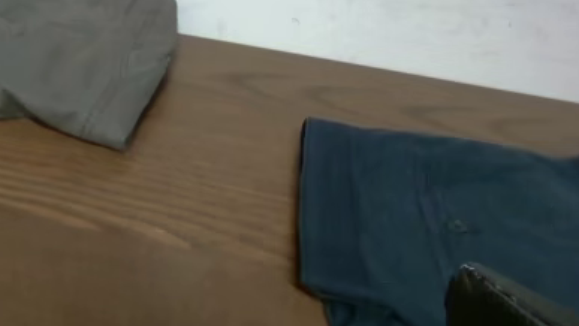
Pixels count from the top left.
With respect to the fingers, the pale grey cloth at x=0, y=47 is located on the left.
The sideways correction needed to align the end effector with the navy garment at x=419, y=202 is 15.2 cm right.
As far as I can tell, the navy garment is 36.6 cm from the camera.
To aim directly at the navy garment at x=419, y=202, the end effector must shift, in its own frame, down.
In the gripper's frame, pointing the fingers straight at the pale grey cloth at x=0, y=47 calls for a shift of 20.9 cm left and 6.8 cm down.
